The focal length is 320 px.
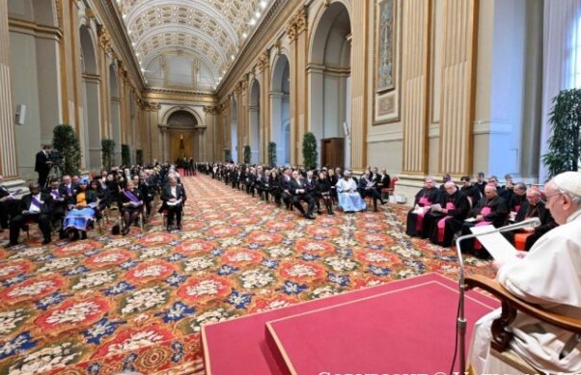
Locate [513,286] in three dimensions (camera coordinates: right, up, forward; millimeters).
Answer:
(970, -430, 1328)

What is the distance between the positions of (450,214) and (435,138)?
342 cm

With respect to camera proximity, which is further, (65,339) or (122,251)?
(122,251)

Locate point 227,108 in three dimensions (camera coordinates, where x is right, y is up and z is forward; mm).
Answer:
(-6034, 7814, 32154)

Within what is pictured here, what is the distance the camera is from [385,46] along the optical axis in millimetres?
9112

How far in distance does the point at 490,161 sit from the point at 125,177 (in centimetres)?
1038

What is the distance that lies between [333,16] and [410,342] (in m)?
13.3

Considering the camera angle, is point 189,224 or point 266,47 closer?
point 189,224

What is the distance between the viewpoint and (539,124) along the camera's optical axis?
6.90 metres

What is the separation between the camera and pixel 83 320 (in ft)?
9.62

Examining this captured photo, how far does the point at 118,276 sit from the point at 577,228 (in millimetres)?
4209

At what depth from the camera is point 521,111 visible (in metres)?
6.82

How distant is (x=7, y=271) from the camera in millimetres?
4230

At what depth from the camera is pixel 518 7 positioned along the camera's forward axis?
6699 mm

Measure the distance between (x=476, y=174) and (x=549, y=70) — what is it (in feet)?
9.20

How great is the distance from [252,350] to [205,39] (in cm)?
3163

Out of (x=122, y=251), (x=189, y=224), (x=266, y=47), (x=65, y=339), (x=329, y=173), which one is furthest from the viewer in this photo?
(x=266, y=47)

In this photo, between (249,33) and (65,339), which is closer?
(65,339)

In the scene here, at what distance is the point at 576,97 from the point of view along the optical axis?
16.6 feet

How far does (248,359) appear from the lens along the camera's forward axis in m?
2.18

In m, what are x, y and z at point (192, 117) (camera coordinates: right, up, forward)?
(-10.78, 7.98, 37.21)

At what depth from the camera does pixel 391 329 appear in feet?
7.44

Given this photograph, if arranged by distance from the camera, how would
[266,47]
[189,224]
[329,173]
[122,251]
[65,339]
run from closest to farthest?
[65,339] < [122,251] < [189,224] < [329,173] < [266,47]
